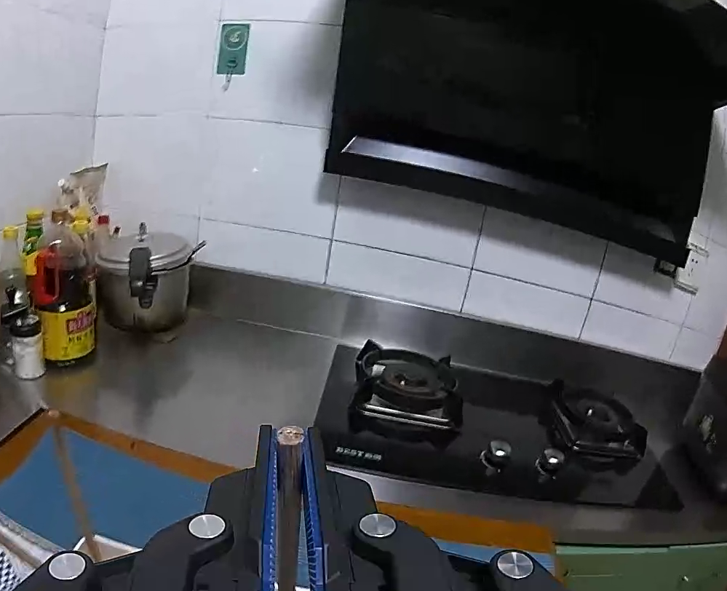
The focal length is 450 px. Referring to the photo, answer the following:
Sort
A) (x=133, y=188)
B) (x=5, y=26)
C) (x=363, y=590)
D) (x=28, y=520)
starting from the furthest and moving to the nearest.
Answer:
(x=133, y=188) > (x=5, y=26) > (x=28, y=520) > (x=363, y=590)

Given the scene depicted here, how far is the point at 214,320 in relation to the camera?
1.018 m

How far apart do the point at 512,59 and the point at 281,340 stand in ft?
2.614

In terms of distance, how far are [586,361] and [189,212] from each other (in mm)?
1050

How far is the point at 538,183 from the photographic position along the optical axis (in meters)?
0.892

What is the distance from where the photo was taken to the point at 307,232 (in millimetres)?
1017

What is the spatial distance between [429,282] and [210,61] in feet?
2.380

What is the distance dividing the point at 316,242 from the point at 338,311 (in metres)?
0.167

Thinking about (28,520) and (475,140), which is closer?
(28,520)

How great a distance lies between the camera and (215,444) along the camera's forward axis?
61.2 cm

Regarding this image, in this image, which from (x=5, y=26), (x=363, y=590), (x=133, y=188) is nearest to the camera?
(x=363, y=590)

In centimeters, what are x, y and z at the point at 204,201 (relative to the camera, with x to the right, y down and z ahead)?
(-37.1, -22.8, 100.6)

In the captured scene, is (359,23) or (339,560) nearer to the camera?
(339,560)

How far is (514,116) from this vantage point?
2.726 feet

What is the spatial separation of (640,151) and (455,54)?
453 mm

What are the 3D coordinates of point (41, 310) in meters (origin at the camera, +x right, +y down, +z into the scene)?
(-0.563, 0.018, 0.645)

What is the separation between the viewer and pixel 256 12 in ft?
2.829

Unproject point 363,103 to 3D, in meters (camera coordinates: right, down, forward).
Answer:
(0.012, -0.385, 0.847)

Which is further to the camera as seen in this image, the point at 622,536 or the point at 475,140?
the point at 475,140

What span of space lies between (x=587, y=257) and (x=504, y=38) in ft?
1.730

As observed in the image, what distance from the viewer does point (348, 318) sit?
1043mm

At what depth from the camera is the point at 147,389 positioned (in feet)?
2.288

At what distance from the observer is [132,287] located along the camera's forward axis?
72.0cm
